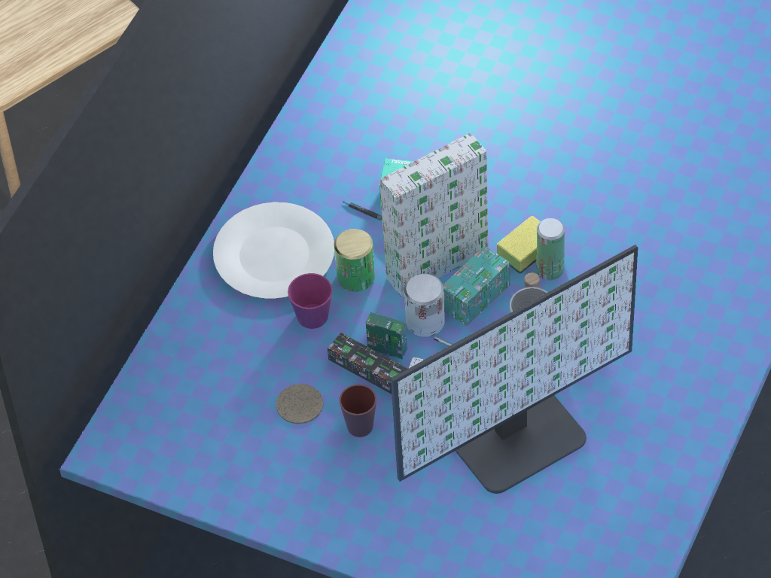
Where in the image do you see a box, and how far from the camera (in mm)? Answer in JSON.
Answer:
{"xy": [435, 212], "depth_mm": 4987}

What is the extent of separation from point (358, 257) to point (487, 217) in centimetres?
26.3

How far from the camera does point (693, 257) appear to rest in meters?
5.156

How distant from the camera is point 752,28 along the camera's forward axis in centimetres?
550.8

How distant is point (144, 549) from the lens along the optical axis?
5.681 meters

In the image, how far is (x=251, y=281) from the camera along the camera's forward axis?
202.84 inches

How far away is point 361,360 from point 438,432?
0.318 m

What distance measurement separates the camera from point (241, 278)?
5155 millimetres

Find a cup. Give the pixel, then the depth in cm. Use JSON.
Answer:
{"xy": [358, 409], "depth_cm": 494.6}

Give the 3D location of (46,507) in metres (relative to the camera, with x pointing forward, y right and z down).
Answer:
(5.084, -0.648, 0.418)

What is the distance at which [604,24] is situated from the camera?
5.530 m

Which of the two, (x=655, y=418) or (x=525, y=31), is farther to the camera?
(x=525, y=31)

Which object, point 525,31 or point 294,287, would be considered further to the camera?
point 525,31

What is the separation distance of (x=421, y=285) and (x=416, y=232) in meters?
0.101

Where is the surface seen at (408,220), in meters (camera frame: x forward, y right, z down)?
(4.956, 0.043, -0.127)

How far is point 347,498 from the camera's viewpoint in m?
4.856

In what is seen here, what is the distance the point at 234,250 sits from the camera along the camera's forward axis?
5201 millimetres

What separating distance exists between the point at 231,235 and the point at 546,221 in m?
0.629

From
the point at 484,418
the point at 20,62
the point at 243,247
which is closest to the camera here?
the point at 484,418
